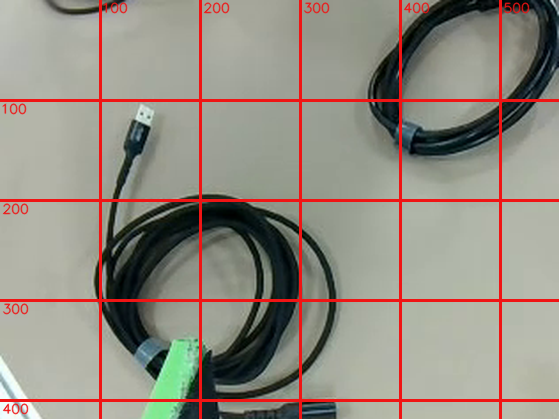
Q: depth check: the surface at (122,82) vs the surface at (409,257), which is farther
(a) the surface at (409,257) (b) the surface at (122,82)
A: (b) the surface at (122,82)
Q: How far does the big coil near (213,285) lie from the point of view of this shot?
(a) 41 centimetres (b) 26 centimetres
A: (a) 41 centimetres
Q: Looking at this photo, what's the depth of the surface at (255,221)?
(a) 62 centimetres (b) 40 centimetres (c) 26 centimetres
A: (b) 40 centimetres
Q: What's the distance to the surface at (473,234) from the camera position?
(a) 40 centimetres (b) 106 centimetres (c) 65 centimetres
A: (a) 40 centimetres
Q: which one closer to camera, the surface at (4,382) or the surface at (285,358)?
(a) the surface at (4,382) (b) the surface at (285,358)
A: (b) the surface at (285,358)
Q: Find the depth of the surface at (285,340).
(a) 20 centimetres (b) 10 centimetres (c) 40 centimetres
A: (c) 40 centimetres
